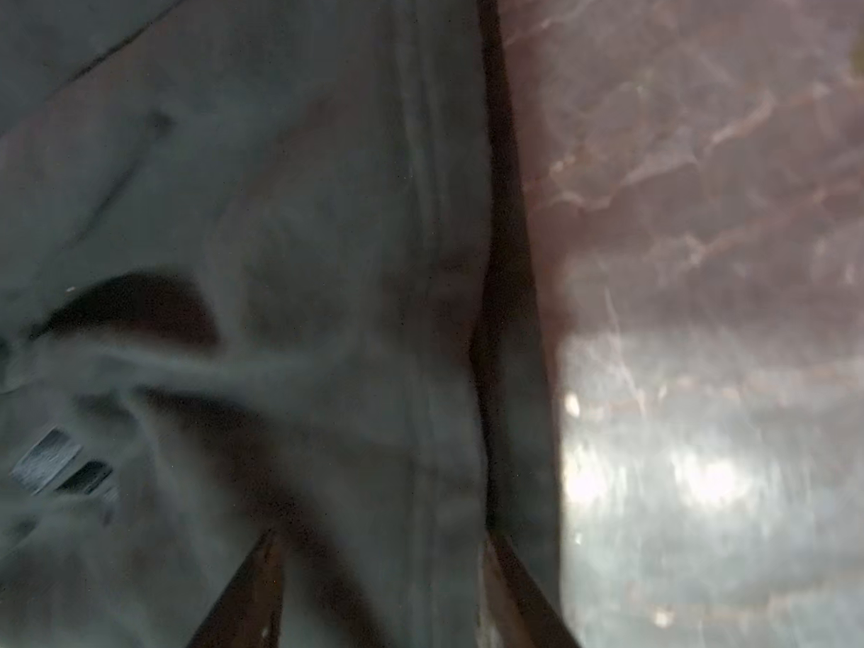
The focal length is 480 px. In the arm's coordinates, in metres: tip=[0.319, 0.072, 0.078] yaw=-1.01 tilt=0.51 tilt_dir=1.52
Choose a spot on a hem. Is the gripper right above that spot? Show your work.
Hem: pixel (437, 247)
Where the gripper would land: (444, 440)
Offset right in the image ≈ -0.004 m
Offset up in the image ≈ 0.053 m
Image right, in the arm's axes = (cos(yaw), sin(yaw)) = (cos(-1.01), sin(-1.01)) = (0.532, -0.847)
Image up, in the arm's axes = (-sin(yaw), cos(yaw)) = (0.847, 0.532)
Move = offset right · image right + offset up · image up = -0.004 · (0.532, -0.847) + 0.053 · (0.847, 0.532) = (0.043, 0.032) m
Target = tip + move = (0.319, 0.072) + (0.043, 0.032) = (0.362, 0.104) m
Length of the move = √(0.043² + 0.032²) = 0.054 m
Lined up (within 0.02 m)? 0.054 ≥ 0.02, so no
